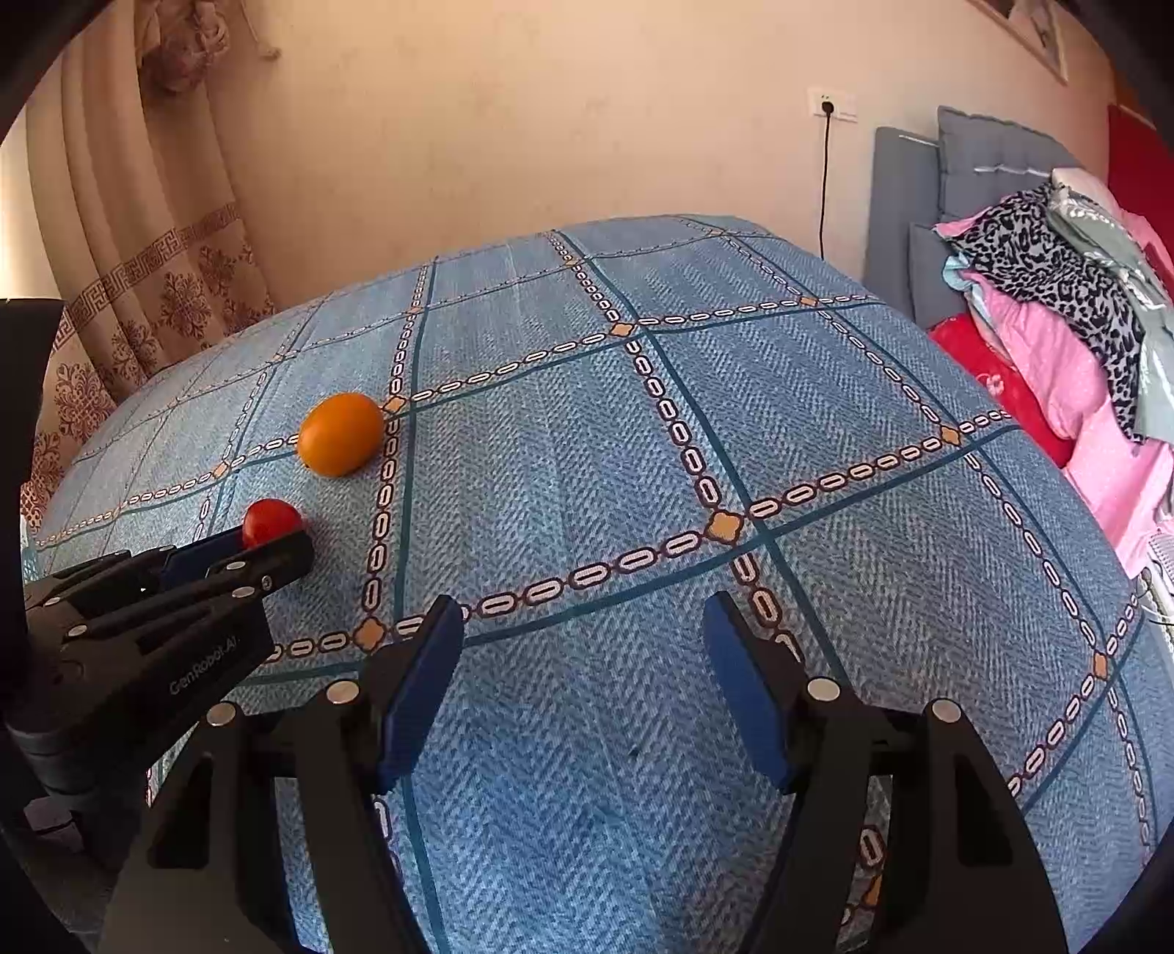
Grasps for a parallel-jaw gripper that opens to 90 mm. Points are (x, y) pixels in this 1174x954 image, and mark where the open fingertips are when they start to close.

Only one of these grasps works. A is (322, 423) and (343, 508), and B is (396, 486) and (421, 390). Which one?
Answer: A

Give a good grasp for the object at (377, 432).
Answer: [[278, 495], [423, 407]]

